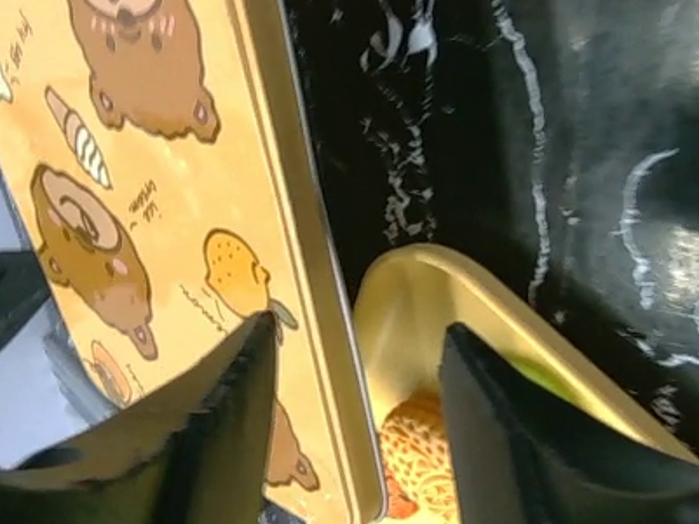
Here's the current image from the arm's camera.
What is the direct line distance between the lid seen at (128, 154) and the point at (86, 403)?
60.9 centimetres
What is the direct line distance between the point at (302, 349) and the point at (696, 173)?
10.4 centimetres
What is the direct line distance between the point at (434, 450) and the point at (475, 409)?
1.0 centimetres
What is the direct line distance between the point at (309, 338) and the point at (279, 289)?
1.5 centimetres
